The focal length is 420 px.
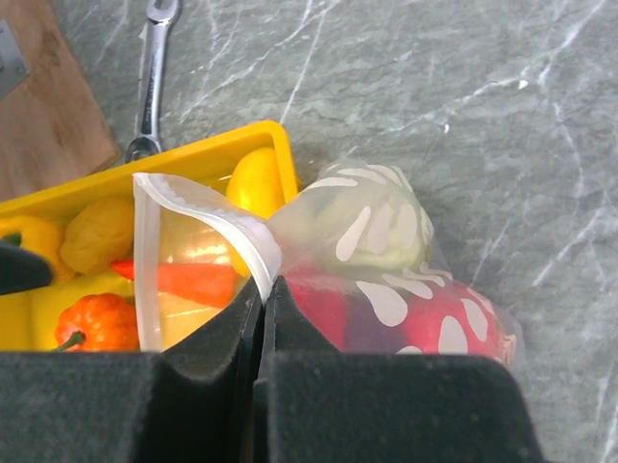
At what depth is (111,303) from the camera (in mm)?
403

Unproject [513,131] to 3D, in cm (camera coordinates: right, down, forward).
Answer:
(18.0, -8.8, 38.0)

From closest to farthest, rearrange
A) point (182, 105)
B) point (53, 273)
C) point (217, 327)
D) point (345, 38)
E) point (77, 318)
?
point (217, 327) < point (53, 273) < point (77, 318) < point (345, 38) < point (182, 105)

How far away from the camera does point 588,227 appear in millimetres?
357

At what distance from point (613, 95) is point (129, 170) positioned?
43.4 centimetres

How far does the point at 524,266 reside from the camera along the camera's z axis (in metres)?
0.364

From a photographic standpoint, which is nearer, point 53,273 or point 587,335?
point 53,273

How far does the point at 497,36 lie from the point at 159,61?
356 millimetres

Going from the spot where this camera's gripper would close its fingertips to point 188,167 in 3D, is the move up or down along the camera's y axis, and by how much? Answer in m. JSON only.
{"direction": "up", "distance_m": 0.081}

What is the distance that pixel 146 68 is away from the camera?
477 mm

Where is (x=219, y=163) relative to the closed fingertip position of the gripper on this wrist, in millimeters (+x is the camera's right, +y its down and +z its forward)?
(-74, -85, 259)

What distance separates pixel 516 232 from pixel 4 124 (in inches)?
23.46

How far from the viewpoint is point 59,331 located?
39.7 cm

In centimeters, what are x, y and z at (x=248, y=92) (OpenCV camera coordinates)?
(-6.5, -14.9, 44.4)

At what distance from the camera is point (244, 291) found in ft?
0.400

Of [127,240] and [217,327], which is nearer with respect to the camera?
[217,327]

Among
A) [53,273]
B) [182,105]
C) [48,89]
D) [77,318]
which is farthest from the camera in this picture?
[48,89]

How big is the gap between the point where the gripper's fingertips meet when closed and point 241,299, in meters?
0.035

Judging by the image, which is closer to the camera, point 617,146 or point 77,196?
point 617,146

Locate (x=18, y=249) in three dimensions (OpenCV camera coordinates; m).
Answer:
(-0.127, 0.008, 0.175)

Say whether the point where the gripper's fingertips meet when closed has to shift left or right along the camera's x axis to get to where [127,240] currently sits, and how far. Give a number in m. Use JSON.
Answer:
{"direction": "left", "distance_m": 0.171}

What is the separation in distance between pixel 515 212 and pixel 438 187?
6.7cm

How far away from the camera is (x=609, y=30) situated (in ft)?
1.223

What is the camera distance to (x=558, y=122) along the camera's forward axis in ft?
1.222

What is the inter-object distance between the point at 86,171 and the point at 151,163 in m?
0.131

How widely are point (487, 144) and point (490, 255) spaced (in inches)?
3.91

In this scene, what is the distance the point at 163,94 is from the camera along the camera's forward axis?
1.539ft
